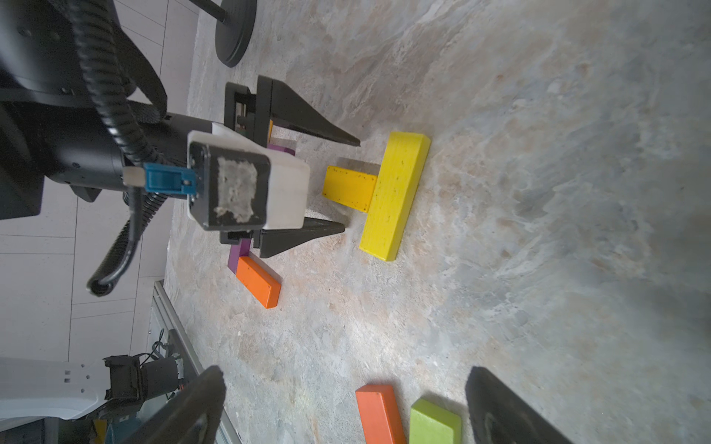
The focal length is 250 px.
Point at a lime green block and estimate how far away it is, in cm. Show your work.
Pixel: (435, 424)
Edges: (410, 420), (461, 423)
Span in pixels = sqrt((461 - 410)^2 + (423 - 420)^2) = 51 px
Real span ≈ 3.3 cm
Distance = focal length * real span / span in pixels = 250 * 3.3 / 51 = 16.2 cm
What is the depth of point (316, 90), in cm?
28.0
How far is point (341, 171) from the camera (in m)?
0.230
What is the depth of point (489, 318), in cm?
15.9
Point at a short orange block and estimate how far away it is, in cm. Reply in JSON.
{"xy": [263, 285], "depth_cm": 31.0}
